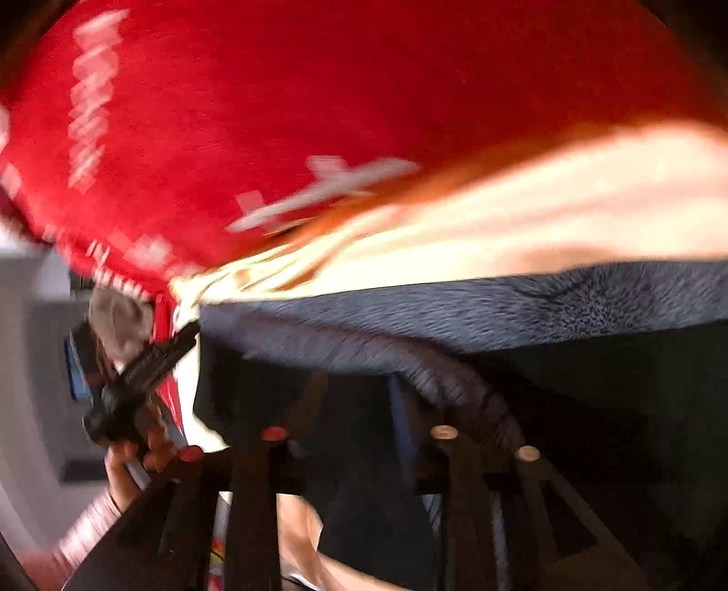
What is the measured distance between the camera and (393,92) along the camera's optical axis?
84mm

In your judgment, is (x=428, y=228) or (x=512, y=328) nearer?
(x=512, y=328)

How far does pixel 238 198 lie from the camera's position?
6.83 inches

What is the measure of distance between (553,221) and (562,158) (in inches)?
1.33

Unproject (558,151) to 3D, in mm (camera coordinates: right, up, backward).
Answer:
(98, 77, -94)

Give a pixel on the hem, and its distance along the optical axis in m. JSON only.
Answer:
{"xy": [523, 304], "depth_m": 0.111}

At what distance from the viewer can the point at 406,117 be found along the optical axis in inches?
3.80

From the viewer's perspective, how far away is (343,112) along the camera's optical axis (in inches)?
3.83

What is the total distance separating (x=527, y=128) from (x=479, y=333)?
0.099 m

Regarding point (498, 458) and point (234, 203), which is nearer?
point (498, 458)

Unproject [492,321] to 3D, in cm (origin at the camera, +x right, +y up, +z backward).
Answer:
(6.1, -0.6, -11.8)

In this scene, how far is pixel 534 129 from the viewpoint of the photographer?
8.7 centimetres

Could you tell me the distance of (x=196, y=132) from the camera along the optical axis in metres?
0.107

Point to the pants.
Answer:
(614,409)

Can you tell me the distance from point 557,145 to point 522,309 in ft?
0.275

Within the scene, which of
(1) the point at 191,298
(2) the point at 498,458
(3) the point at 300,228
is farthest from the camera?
(1) the point at 191,298

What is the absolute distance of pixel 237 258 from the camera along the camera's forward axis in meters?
0.313

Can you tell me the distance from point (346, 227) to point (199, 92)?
0.139 meters

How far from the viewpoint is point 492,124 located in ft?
0.301
